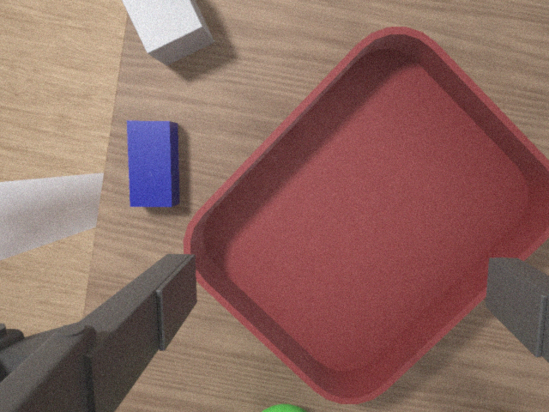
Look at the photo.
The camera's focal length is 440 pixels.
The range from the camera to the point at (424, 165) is 36.3 cm.
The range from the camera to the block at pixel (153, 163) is 35.7 cm.
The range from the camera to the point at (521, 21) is 34.7 cm.
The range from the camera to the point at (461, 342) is 38.2 cm.
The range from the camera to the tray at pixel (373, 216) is 37.1 cm.
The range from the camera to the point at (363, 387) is 35.5 cm.
